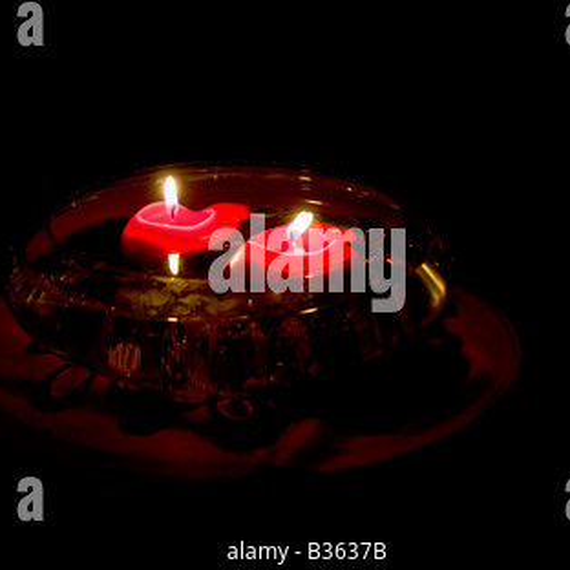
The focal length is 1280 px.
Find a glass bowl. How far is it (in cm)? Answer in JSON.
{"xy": [207, 322], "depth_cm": 50.0}
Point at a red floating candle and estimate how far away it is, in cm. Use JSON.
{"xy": [298, 249], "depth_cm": 53.3}
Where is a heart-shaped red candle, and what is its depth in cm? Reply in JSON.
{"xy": [176, 227], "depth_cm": 55.7}
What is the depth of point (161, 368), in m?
0.50
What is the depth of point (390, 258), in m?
0.54
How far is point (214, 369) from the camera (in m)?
0.50
